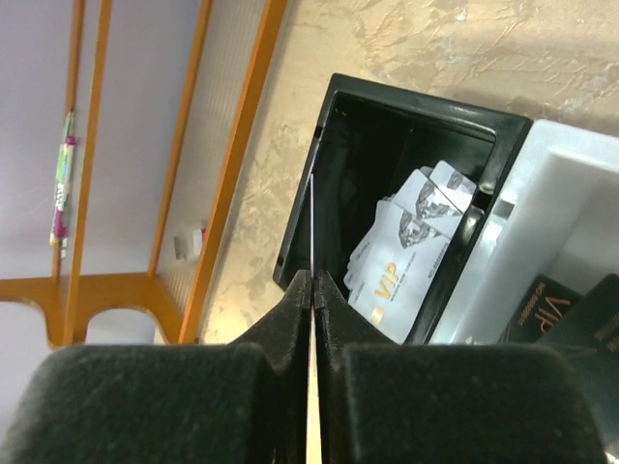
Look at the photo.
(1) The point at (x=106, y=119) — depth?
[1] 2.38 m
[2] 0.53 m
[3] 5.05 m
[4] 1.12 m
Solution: 2
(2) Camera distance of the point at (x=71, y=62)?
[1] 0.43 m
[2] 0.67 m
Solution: 1
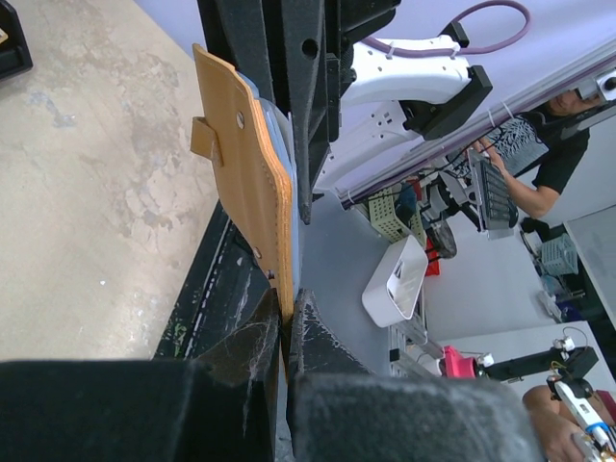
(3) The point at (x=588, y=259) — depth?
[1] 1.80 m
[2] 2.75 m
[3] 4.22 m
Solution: 2
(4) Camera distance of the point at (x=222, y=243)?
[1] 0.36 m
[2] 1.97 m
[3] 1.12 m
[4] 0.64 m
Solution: 4
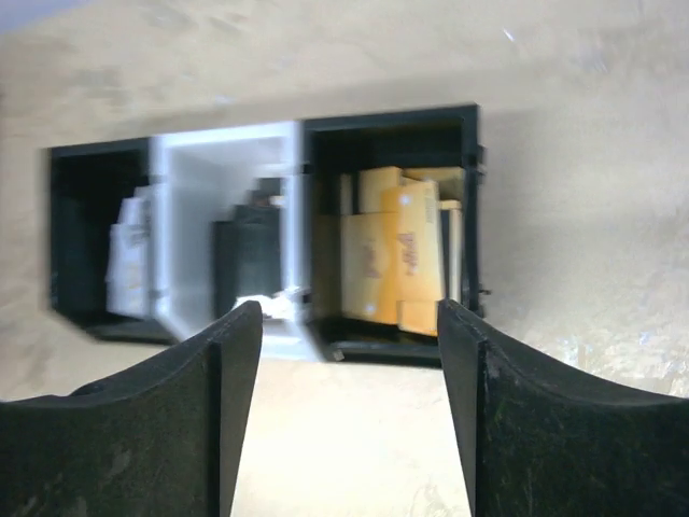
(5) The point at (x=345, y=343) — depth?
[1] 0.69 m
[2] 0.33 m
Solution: 2
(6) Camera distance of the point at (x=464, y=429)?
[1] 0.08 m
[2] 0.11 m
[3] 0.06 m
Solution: 2
